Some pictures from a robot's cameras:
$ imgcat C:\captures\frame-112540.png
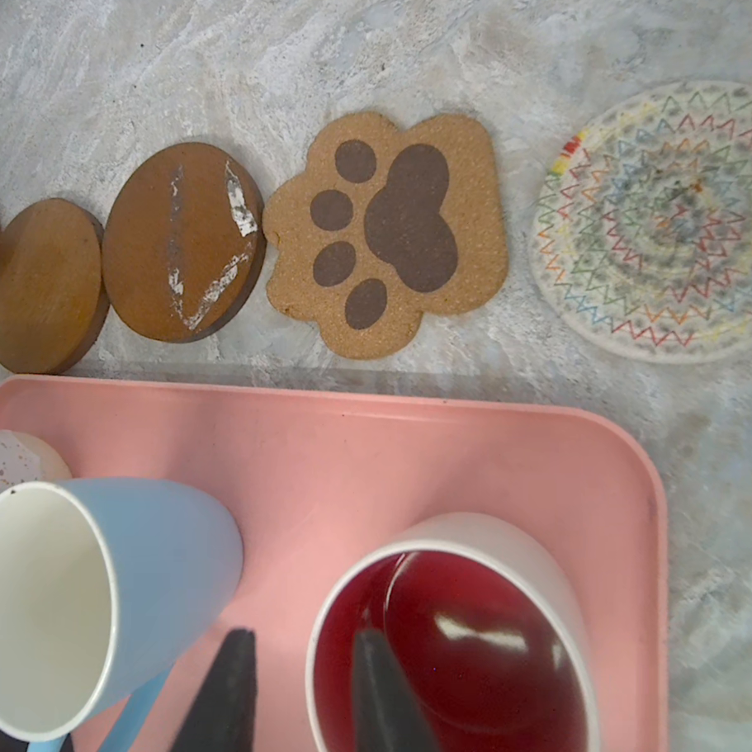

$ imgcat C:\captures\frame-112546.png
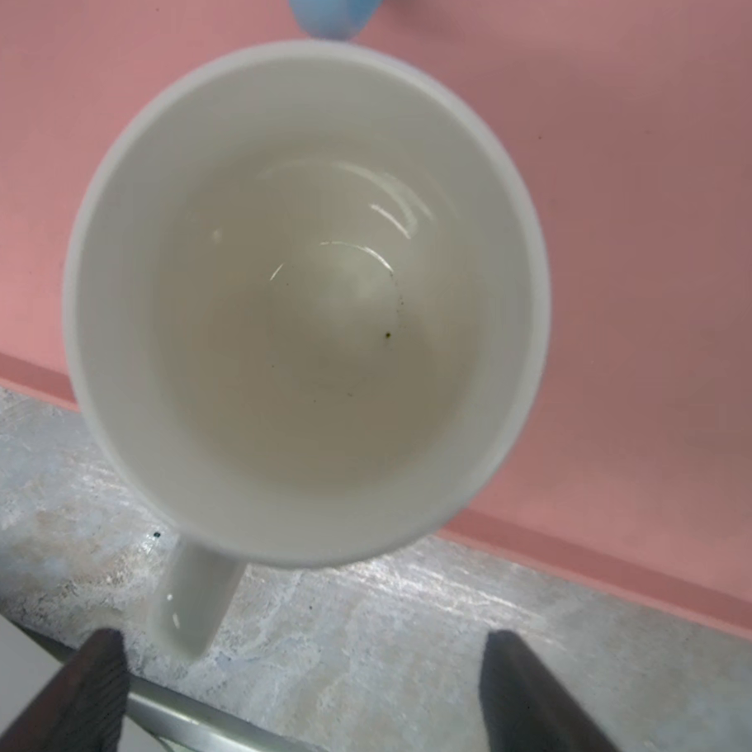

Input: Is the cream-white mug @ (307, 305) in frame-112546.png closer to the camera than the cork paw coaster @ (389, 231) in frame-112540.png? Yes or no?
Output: Yes
